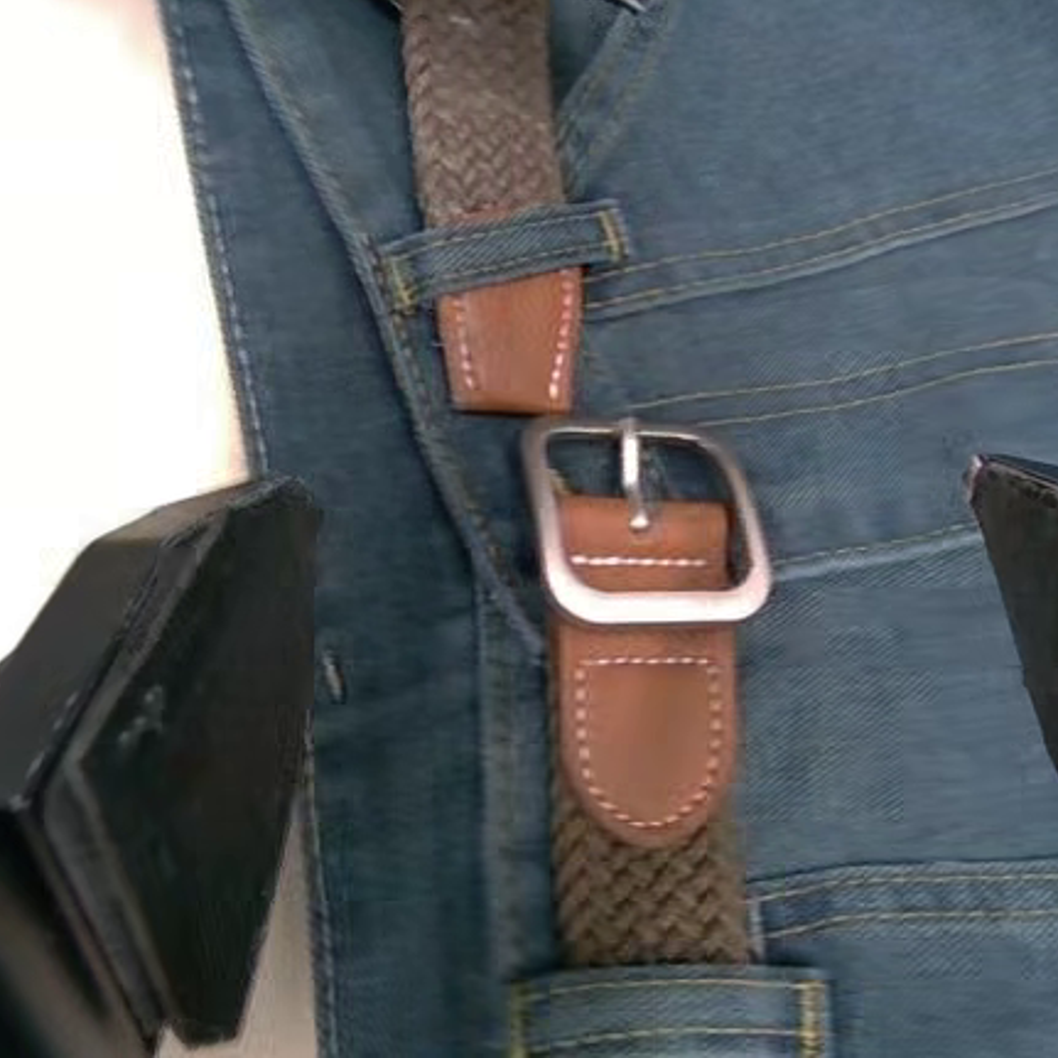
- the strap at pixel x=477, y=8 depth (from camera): 7.3 in
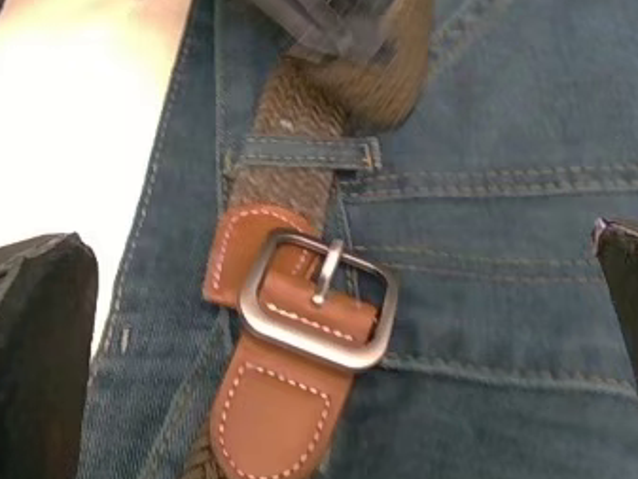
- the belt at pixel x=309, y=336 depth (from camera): 7.3 in
